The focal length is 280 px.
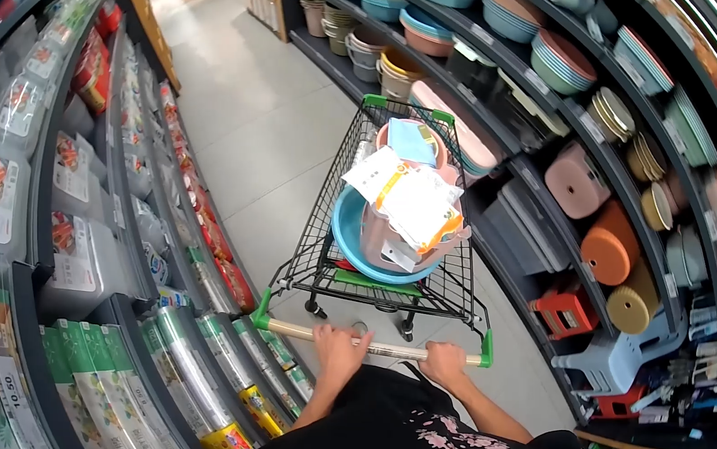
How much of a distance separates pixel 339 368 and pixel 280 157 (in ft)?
5.569

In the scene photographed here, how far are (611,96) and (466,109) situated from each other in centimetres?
65.9

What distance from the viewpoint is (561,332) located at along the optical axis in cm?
115.8

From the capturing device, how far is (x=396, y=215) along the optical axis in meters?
0.667

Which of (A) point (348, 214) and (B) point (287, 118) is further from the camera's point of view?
(B) point (287, 118)

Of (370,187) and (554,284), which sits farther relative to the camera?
(554,284)

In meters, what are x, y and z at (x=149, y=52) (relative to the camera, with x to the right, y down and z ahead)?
(-1.692, -1.409, 1.452)

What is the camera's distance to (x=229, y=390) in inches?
20.53

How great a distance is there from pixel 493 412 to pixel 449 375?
122mm

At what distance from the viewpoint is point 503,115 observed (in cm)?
102.8

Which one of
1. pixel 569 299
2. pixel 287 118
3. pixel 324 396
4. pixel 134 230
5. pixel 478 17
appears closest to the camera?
pixel 324 396

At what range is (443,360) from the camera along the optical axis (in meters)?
0.497

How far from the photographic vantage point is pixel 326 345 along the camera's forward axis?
0.483 meters

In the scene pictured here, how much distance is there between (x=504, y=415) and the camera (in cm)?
38.1

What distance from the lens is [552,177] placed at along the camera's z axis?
0.945 m

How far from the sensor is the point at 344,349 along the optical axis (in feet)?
1.552

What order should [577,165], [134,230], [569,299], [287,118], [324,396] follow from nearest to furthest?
[324,396] < [134,230] < [577,165] < [569,299] < [287,118]

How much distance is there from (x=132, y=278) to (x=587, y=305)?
1684 millimetres

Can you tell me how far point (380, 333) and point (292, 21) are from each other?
2533mm

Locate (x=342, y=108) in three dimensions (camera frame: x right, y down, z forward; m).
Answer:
(-0.114, -0.824, 1.867)

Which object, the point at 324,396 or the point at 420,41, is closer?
the point at 324,396

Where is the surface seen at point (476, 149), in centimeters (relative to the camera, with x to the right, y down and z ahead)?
(53.8, -34.5, 116.8)

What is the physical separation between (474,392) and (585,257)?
85.5 centimetres
